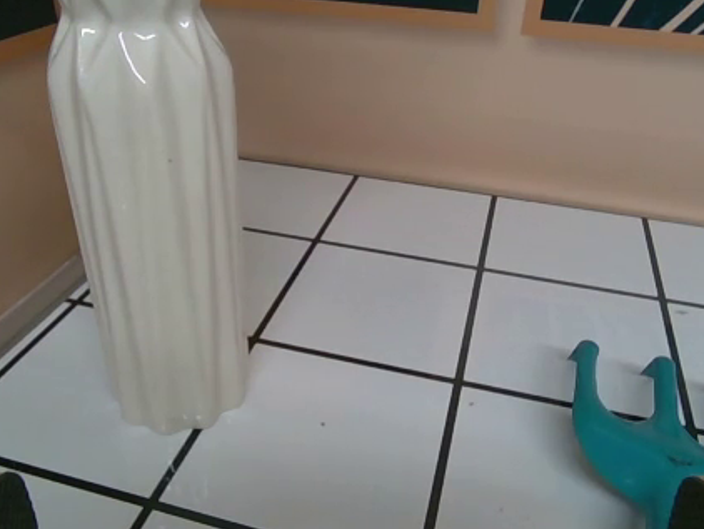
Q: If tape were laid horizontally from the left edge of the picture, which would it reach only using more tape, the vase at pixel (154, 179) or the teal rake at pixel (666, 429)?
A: the teal rake
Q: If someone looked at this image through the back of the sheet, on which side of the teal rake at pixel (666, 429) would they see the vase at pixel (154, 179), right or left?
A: right
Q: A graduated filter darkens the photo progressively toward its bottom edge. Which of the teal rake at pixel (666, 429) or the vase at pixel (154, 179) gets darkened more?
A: the teal rake
